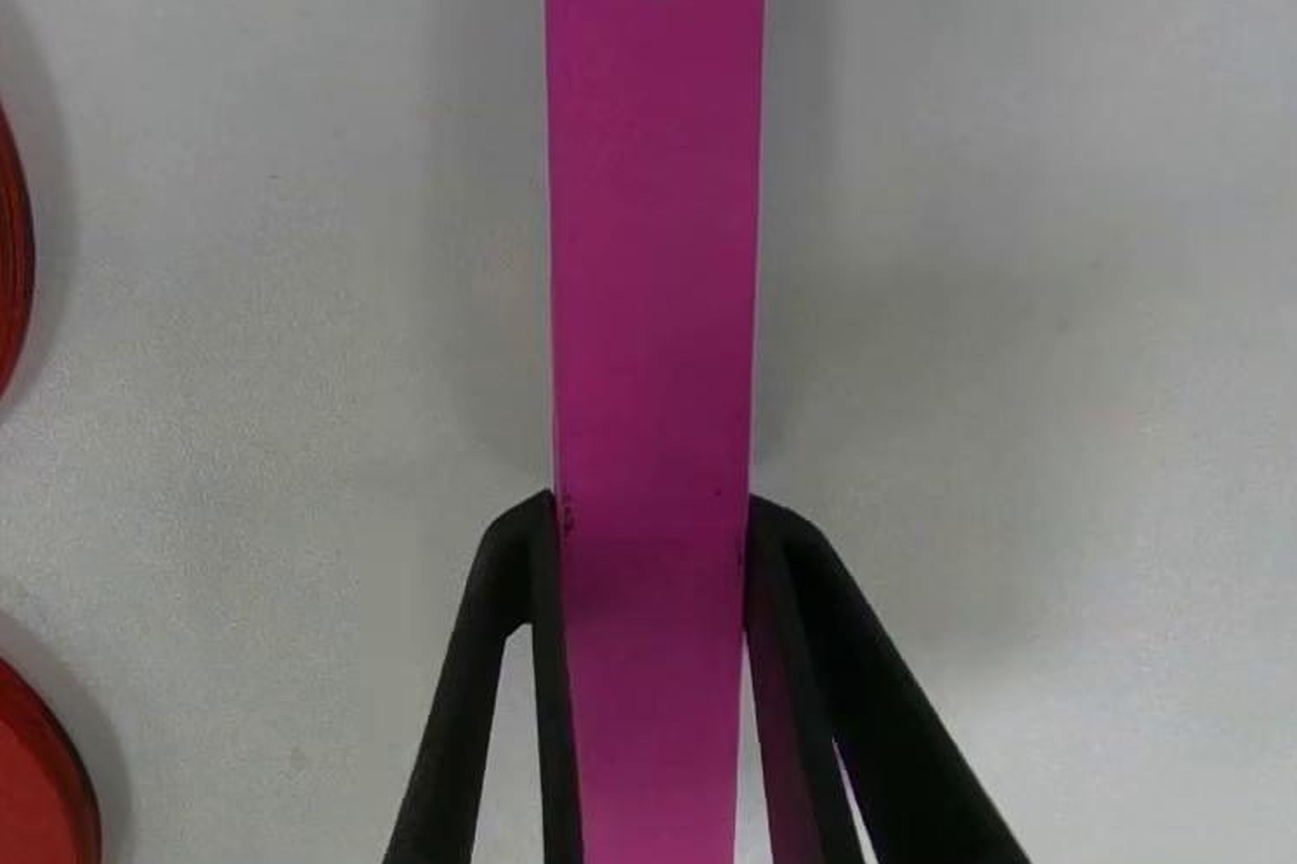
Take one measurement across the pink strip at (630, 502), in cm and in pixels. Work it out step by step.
True size: about 1.9 cm
Endpoints: (557, 502), (748, 502)
Size in the image = 748 - 557 = 191 px
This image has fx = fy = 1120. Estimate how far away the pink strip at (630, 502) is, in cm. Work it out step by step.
Distance = focal length * true size / size in the image = 1120 * 1.9 / 191 = 11.1 cm
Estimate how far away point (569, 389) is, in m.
0.11
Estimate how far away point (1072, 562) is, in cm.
13.5
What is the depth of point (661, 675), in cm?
11.9
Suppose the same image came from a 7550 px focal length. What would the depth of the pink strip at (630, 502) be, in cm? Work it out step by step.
Distance = focal length * true size / size in the image = 7550 * 1.9 / 191 = 75.1 cm
